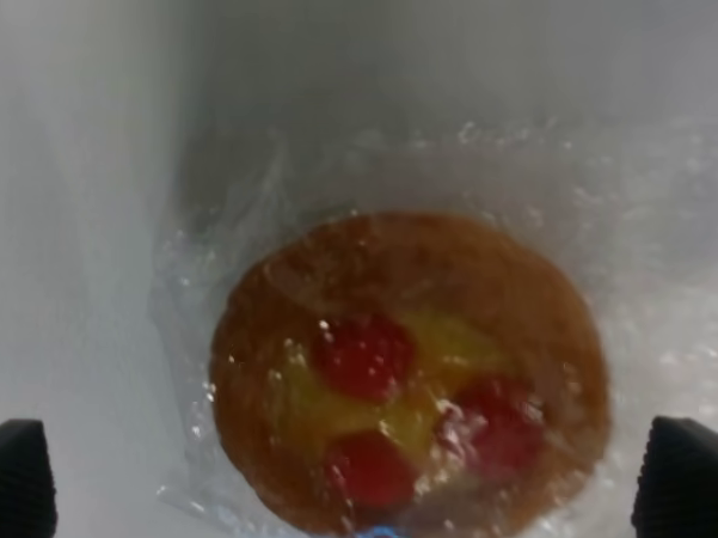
- What's the planar correction from the current tool axis to the tart at pixel (x=413, y=387)?
- right 10 mm, up 11 mm
- Please estimate how far the tart at pixel (x=413, y=387) lies ahead of the gripper tips along its pointing axis.
- 6 mm
